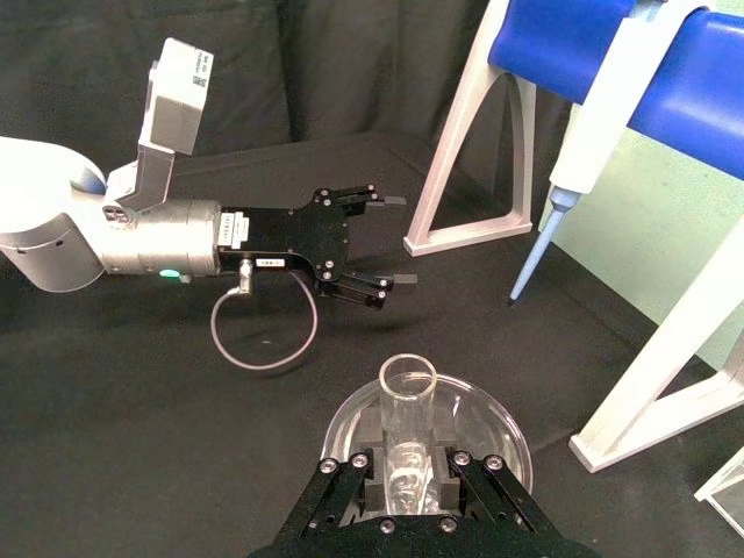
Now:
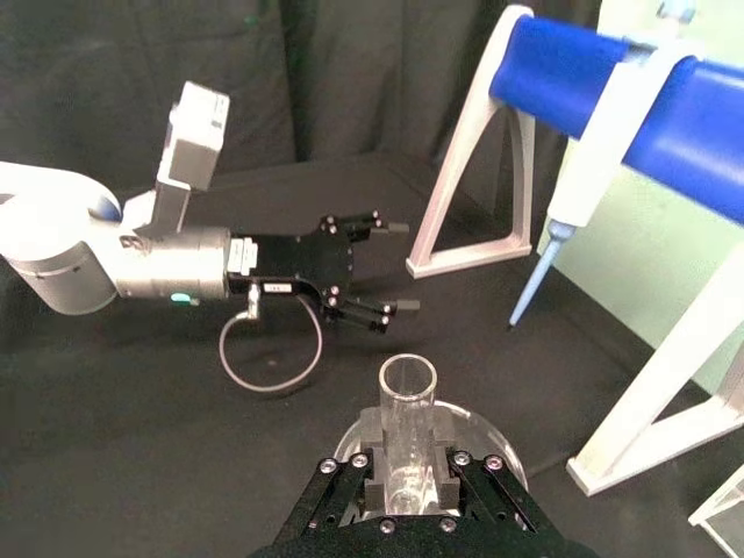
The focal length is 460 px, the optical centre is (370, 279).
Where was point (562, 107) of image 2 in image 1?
[564, 71]
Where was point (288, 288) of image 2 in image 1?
[281, 263]
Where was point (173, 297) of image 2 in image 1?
[162, 272]
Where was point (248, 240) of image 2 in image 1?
[239, 213]
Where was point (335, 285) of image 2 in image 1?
[330, 259]
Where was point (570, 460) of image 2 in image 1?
[573, 437]
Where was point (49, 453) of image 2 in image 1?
[36, 435]
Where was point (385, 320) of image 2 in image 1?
[381, 294]
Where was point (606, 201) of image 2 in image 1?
[607, 179]
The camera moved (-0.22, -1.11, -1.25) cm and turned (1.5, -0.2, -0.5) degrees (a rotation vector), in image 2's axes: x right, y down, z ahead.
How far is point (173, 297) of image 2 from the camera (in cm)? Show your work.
Same point in image 1: (162, 272)
Lens distortion: small
Without the rotation = (162, 272) rotated by (-1.5, 0.2, 0.5) degrees = (164, 282)
Shift in y = 282 - 297 = -15 px
Pixels from centre = 282 - 279 = 3 px
Depth = (focal length * move down - pixels from centre * move ahead) / shift = (460 * (-1.11) - 3 * (-1.25)) / (-15) = (-510.6 - (-3.75)) / (-15) = -506.85 / (-15) = 33.8 cm
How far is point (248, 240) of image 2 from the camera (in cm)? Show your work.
Same point in image 1: (239, 213)
Lens distortion: small
Without the rotation = (239, 213) rotated by (-1.5, 0.2, 0.5) degrees = (242, 224)
Shift in y = 224 - 240 = -16 px
Pixels from centre = 224 - 279 = -55 px
Depth = (focal length * move down - pixels from centre * move ahead) / shift = (460 * (-1.11) - (-55) * (-1.25)) / (-16) = (-510.6 - 68.75) / (-16) = -579.35 / (-16) = 36.2 cm
